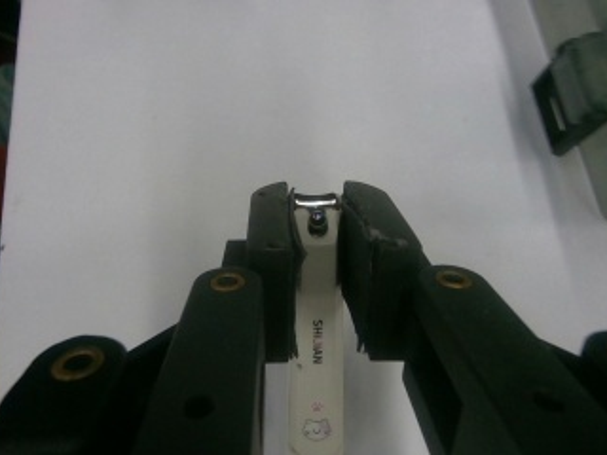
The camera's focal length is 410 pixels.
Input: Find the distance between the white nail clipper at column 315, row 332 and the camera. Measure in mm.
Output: Approximately 97 mm.
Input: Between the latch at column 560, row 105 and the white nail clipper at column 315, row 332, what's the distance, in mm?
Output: Approximately 104 mm.
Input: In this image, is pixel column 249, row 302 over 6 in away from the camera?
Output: No.
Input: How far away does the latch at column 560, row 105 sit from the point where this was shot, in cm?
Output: Approximately 13.0 cm.
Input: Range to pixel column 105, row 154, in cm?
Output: Approximately 16.5 cm.
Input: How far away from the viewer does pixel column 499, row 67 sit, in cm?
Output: Approximately 15.1 cm.
